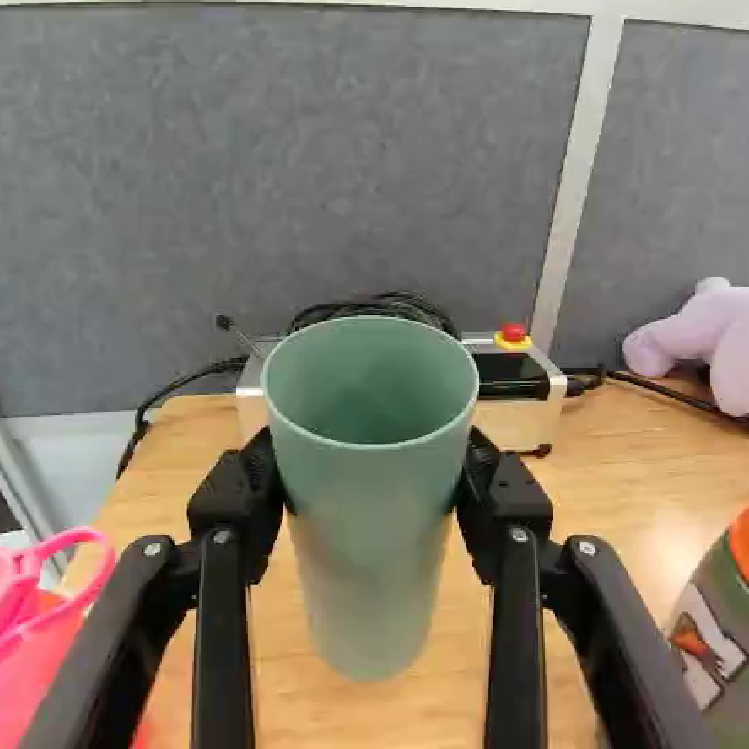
What's the range from the camera to the red push button?
(a) 48 cm
(b) 71 cm
=> (a) 48 cm
What's the range from the camera to the table?
(a) 69 cm
(b) 42 cm
=> (b) 42 cm
What's the range from the camera to the green cup?
(a) 13 cm
(b) 45 cm
(c) 30 cm
(d) 20 cm
=> (a) 13 cm
What's the grasp width for the green cup?
(a) 4 cm
(b) 3 cm
(c) 2 cm
(d) 6 cm
=> (d) 6 cm
